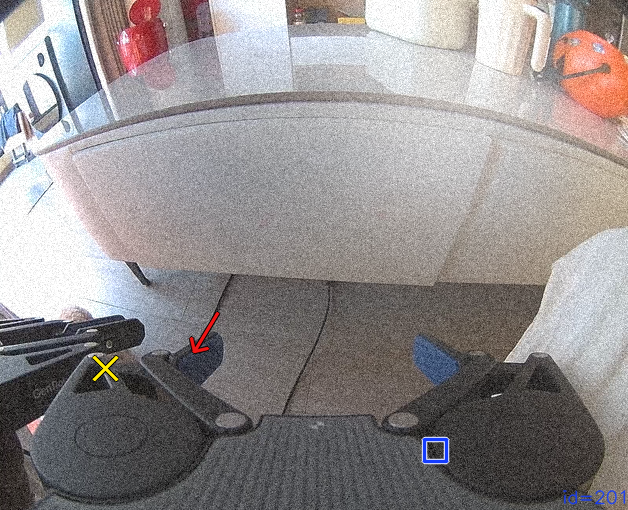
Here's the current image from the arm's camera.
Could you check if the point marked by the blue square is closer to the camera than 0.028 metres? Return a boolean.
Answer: false
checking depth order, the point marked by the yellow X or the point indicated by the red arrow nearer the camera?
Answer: the point marked by the yellow X
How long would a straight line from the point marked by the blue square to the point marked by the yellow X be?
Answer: approximately 0.088 metres
